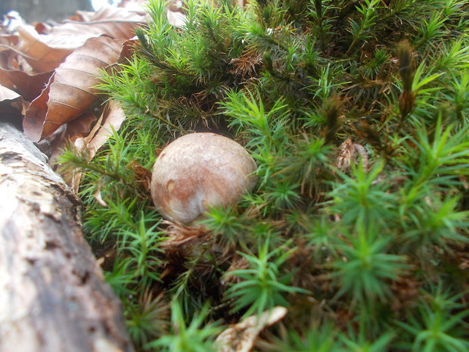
Work out how much farther the curled dry leaf near (71, 87) lies from the camera than the brown mushroom cap near (200, 176) does. Measure in inches. 2.2 in.
In this photo, does the surface at (307, 27) lie less than 16 in from the point the shot was taken from? Yes.
how far between the brown mushroom cap near (200, 176) and the curled dry leaf near (71, 87)
Measure in inches. 3.9 in.
